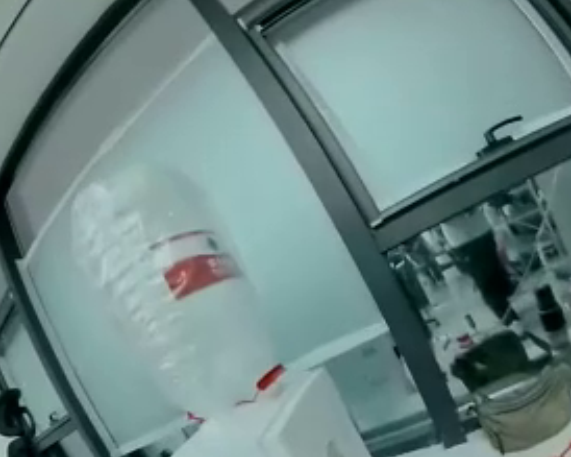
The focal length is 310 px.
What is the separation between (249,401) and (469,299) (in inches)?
33.28

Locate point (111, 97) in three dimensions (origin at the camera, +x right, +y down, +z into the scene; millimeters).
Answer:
(-767, -631, 1374)

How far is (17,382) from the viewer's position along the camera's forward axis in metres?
1.62

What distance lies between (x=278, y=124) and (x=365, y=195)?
0.34 metres

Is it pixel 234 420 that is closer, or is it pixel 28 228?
pixel 234 420

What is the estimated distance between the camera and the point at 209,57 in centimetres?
119.1

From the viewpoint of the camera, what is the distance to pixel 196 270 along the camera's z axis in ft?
1.67

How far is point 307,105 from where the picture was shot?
999 mm

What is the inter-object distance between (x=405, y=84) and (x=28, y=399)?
2686 mm

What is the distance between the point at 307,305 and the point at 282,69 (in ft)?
2.51

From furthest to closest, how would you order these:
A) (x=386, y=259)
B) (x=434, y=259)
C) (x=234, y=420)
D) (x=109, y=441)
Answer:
(x=109, y=441) → (x=434, y=259) → (x=386, y=259) → (x=234, y=420)

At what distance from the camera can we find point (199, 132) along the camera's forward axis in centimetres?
117.4

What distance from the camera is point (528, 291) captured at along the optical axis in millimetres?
918

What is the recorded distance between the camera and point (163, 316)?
0.47 m

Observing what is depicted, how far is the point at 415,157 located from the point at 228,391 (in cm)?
82.0

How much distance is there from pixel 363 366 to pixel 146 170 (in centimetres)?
87.7

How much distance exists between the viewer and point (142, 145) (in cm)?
126.6

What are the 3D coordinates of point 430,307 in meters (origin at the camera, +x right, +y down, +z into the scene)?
(0.488, 0.243, 0.973)

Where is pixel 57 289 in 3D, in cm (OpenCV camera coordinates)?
(-120.4, 24.1, 144.9)

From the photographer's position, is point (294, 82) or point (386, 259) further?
point (294, 82)

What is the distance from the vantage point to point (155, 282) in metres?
0.48

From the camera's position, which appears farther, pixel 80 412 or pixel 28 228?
pixel 28 228

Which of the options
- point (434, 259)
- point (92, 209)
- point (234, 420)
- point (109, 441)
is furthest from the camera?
point (109, 441)
